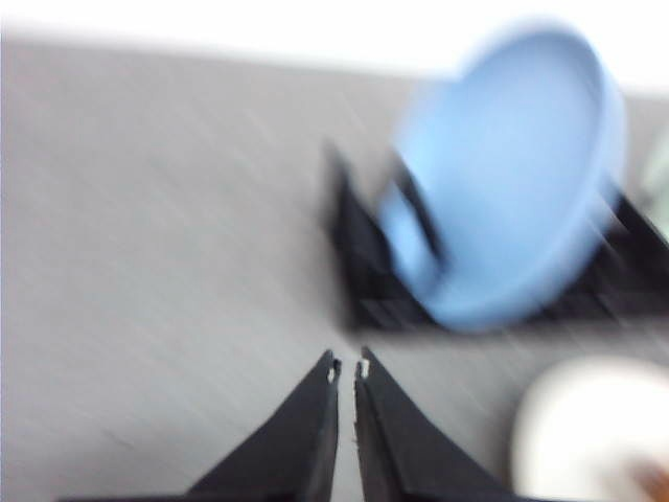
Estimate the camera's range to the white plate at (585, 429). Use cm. Approximately 30.6 centimetres.
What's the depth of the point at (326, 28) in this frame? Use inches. The camera is 25.7 inches from the point at (326, 28).
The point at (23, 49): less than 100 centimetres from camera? yes
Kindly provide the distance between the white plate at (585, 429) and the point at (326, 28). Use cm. Around 57.4 centimetres.
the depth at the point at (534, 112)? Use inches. It's roughly 12.7 inches from the lens.
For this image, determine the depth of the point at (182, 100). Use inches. 21.2 inches or so.
